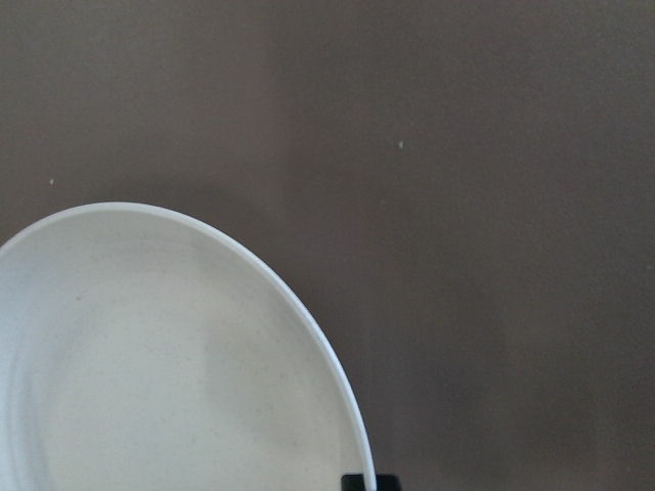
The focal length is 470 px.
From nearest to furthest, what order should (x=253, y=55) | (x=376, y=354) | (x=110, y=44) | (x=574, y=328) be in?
(x=574, y=328), (x=376, y=354), (x=253, y=55), (x=110, y=44)

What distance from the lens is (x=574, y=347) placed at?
15.0cm

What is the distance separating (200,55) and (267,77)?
3.9cm

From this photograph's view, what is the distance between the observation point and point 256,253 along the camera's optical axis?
0.198m

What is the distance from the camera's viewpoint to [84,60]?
246 mm

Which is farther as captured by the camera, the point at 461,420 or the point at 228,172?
the point at 228,172

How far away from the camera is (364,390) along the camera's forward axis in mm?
175

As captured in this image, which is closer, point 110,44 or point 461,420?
point 461,420

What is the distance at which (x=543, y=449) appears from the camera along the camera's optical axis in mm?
151

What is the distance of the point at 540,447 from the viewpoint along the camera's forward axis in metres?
0.152

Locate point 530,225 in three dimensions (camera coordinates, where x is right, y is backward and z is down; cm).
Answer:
(6.7, -15.8, -0.6)

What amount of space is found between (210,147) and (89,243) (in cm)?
6.5

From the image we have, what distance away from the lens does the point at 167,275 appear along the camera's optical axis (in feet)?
0.631

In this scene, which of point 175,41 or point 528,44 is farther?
point 175,41

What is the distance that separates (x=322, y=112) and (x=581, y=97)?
0.093 m

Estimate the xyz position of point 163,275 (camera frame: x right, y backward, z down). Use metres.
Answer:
(-0.067, -0.193, 0.013)

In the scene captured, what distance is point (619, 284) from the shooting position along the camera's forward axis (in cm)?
14.7

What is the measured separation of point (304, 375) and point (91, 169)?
15.4 centimetres

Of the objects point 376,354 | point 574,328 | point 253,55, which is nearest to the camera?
point 574,328

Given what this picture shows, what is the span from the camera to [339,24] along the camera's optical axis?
191 mm

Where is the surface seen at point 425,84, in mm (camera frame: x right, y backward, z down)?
(36, -176, -59)

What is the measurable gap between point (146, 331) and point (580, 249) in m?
0.168

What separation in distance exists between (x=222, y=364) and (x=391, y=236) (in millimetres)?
84
